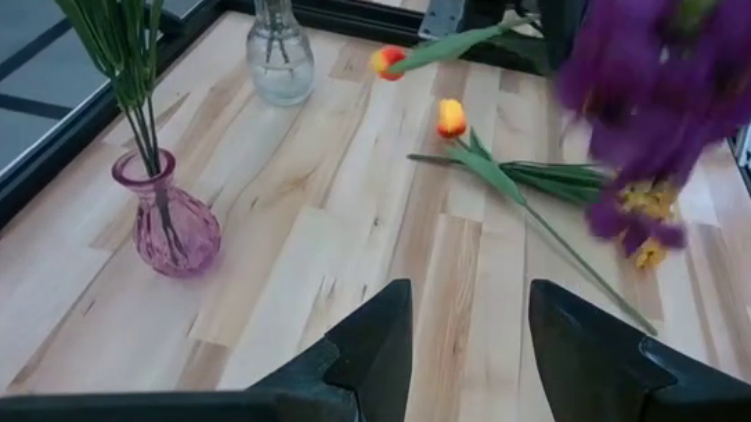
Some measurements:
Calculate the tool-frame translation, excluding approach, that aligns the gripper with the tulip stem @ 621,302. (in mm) right: 166 and down: 154
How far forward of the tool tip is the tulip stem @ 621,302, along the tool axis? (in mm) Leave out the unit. 268
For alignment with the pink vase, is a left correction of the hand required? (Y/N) Y.
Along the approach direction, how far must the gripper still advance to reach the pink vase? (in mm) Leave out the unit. 207
